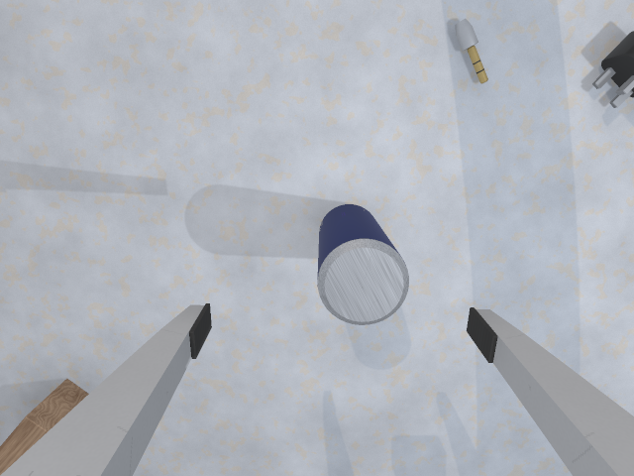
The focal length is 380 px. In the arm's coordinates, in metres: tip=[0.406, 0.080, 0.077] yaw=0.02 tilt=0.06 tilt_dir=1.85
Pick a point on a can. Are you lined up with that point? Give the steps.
Can: at (359, 268)
Going straight down, the gripper lands at: (333, 258)
Error right in the picture ≈ 0.015 m
Error up in the picture ≈ -0.005 m
Picture right, in the arm's axes = (cos(yaw), sin(yaw)) = (cos(0.02), sin(0.02)) = (1.000, 0.020)
Picture up, in the arm's axes = (-sin(yaw), cos(yaw)) = (-0.020, 1.000)
Move = error right * picture right + error up * picture up = 0.015 * (1.000, 0.020) + (-0.005) * (-0.020, 1.000) = (0.015, -0.005) m
Target = tip + move = (0.406, 0.080) + (0.015, -0.005) = (0.421, 0.075) m
Length of the move = sqrt(0.015^2 + (-0.005)^2) = 0.016 m
Lined up (within 0.02 m)? 0.016 < 0.02, so yes
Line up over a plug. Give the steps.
Plug: at (468, 43)
Going straight down, the gripper lands at: (333, 258)
Error right in the picture ≈ 0.105 m
Error up in the picture ≈ 0.141 m
Picture right, in the arm's axes = (cos(yaw), sin(yaw)) = (cos(0.02), sin(0.02)) = (1.000, 0.020)
Picture up, in the arm's axes = (-sin(yaw), cos(yaw)) = (-0.020, 1.000)
Move = error right * picture right + error up * picture up = 0.105 * (1.000, 0.020) + 0.141 * (-0.020, 1.000) = (0.102, 0.143) m
Target = tip + move = (0.406, 0.080) + (0.102, 0.143) = (0.508, 0.223) m
Length of the move = sqrt(0.102^2 + 0.143^2) = 0.176 m
Lined up before the move (within 0.02 m)? 0.176 >= 0.02, so no
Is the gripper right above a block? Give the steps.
Block: at (40, 421)
Going straight down, the gripper lands at: (333, 258)
Error right in the picture ≈ -0.253 m
Error up in the picture ≈ -0.181 m
Picture right, in the arm's axes = (cos(yaw), sin(yaw)) = (cos(0.02), sin(0.02)) = (1.000, 0.020)
Picture up, in the arm's axes = (-sin(yaw), cos(yaw)) = (-0.020, 1.000)
Move = error right * picture right + error up * picture up = -0.253 * (1.000, 0.020) + (-0.181) * (-0.020, 1.000) = (-0.249, -0.186) m
Target = tip + move = (0.406, 0.080) + (-0.249, -0.186) = (0.157, -0.106) m
Length of the move = sqrt((-0.249)^2 + (-0.186)^2) = 0.311 m
Lined up (within 0.02 m)? 0.311 >= 0.02, so no
